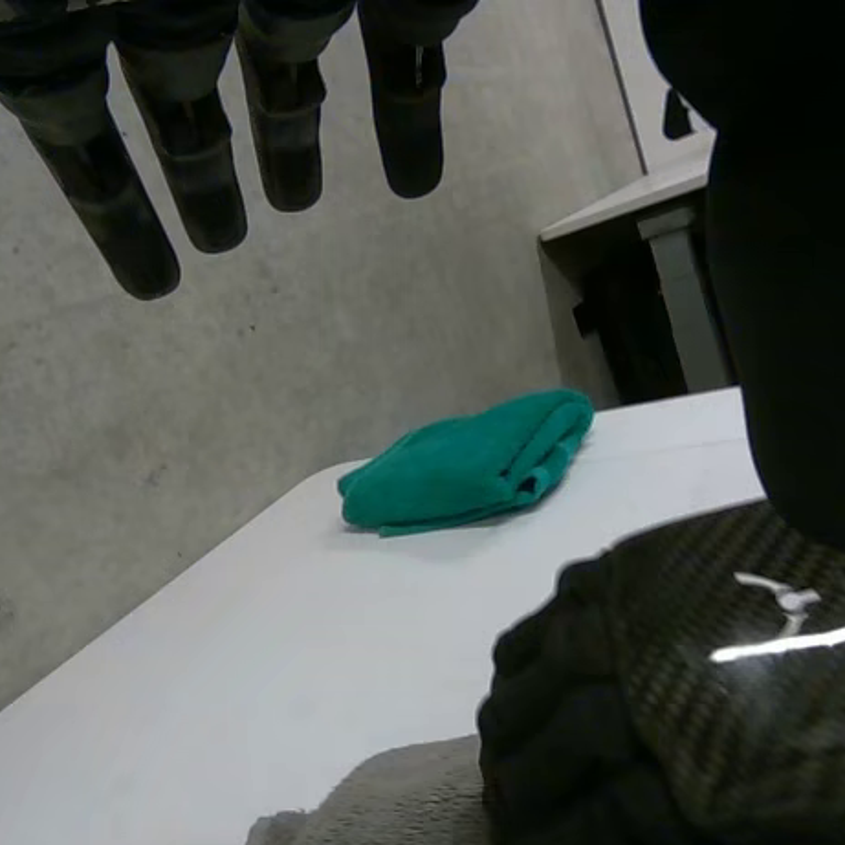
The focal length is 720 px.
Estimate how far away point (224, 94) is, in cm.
94.8
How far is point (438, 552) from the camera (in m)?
0.58
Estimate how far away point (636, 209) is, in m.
1.60
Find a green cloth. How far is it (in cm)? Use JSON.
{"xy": [468, 468], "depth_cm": 57.2}
